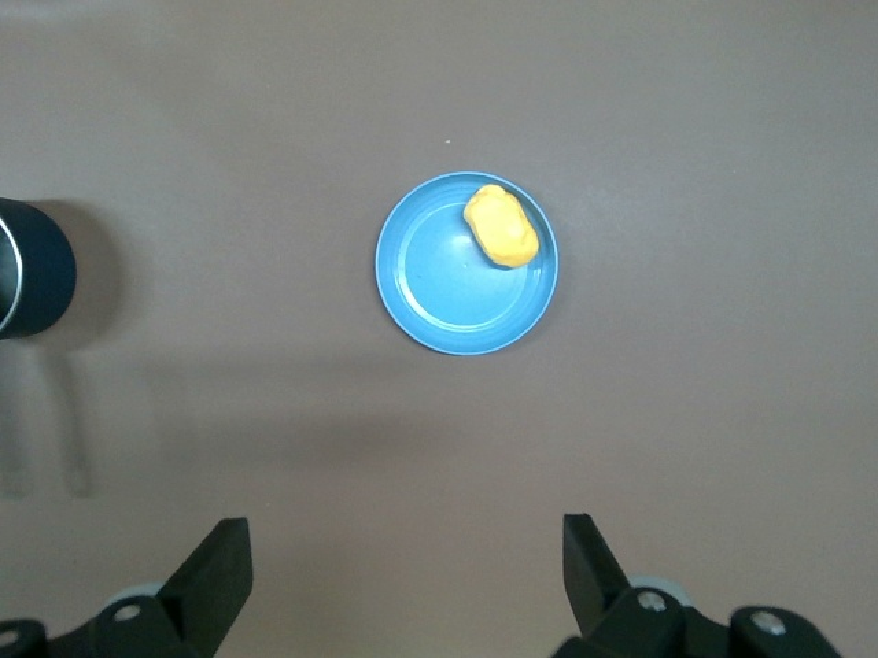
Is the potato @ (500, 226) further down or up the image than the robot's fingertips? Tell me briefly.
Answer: The potato @ (500, 226) is further up in the image.
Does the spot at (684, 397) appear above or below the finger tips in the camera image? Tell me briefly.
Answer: The spot at (684, 397) appears above the finger tips in the camera image.
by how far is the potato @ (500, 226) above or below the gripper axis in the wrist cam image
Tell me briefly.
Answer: Go 12.2 centimetres up.
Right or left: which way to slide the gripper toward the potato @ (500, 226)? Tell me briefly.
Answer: That's right.
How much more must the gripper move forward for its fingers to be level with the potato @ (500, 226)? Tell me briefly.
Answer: Close to 40.0 centimetres.
